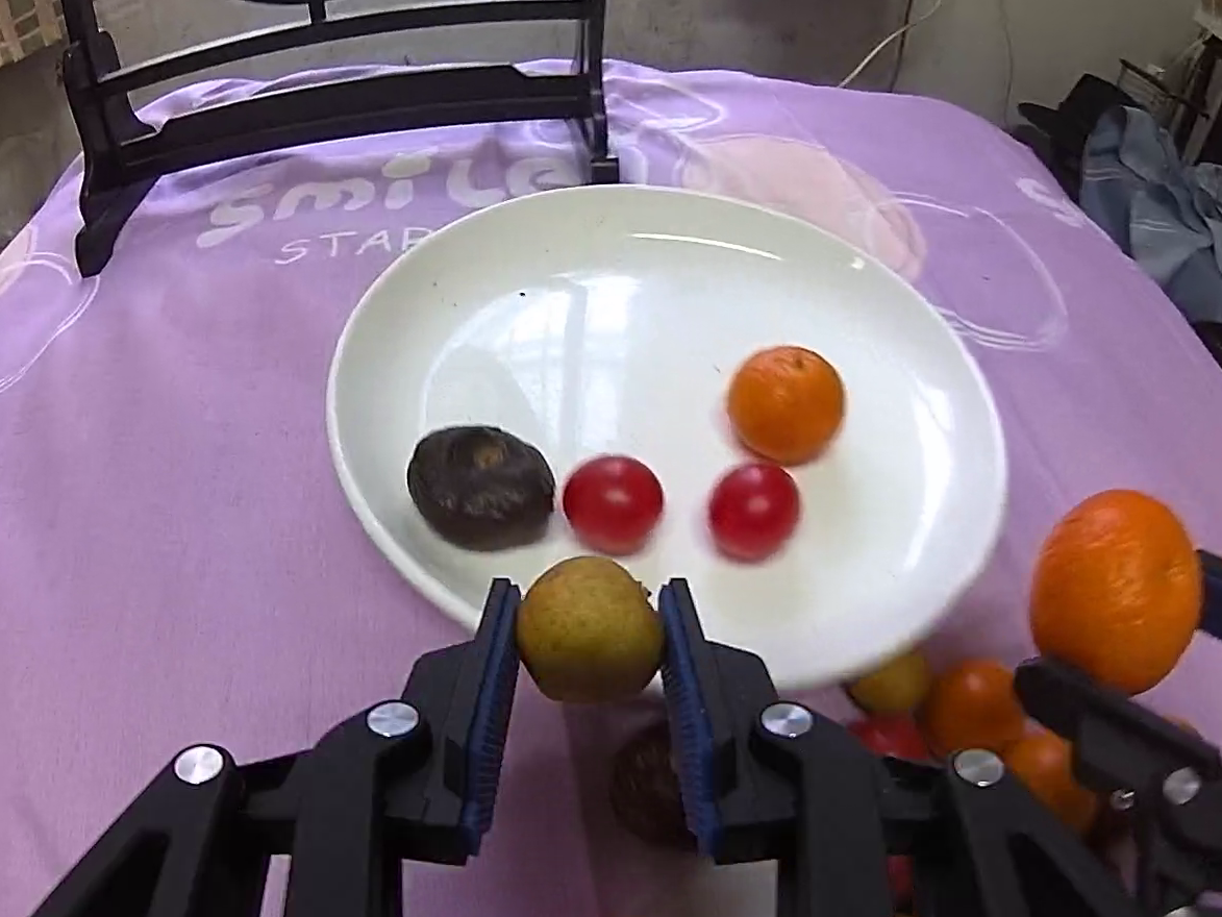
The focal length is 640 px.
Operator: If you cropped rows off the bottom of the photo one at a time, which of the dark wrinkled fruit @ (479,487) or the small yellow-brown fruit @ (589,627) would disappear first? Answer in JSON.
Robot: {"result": "the small yellow-brown fruit"}
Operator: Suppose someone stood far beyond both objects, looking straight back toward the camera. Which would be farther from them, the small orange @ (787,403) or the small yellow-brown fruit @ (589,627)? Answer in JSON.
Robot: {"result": "the small yellow-brown fruit"}
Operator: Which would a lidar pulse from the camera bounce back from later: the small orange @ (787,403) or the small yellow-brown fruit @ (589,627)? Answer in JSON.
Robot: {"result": "the small orange"}
